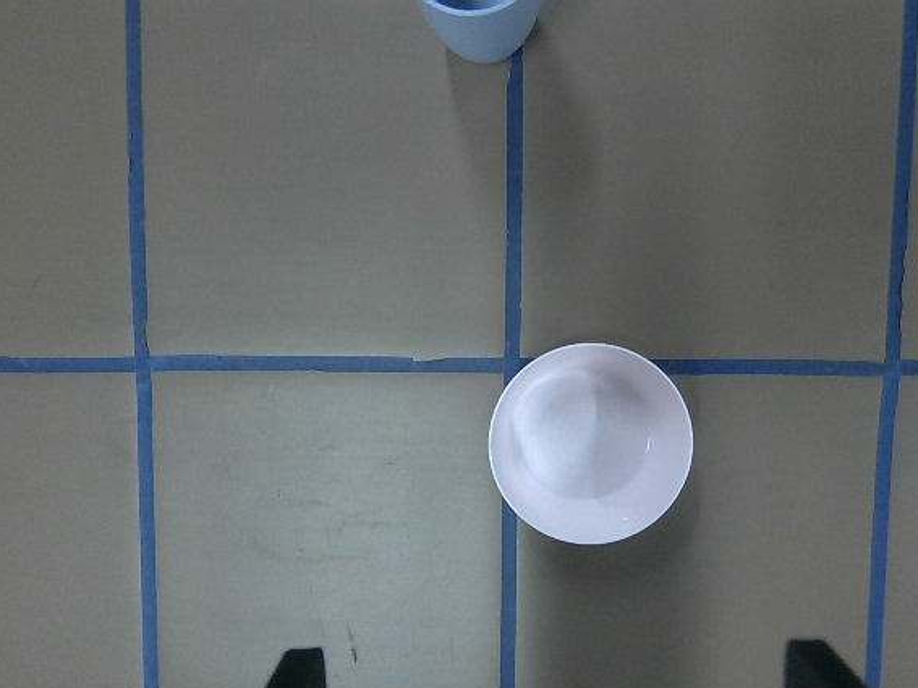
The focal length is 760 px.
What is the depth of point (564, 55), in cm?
45.4
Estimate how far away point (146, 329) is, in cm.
48.5
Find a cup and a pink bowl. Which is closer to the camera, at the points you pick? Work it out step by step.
Cup: at (480, 25), depth: about 38.6 cm
Pink bowl: at (588, 442), depth: about 48.1 cm
Depths: 38.6 < 48.1
Closer to the camera: cup
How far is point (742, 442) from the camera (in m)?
0.484
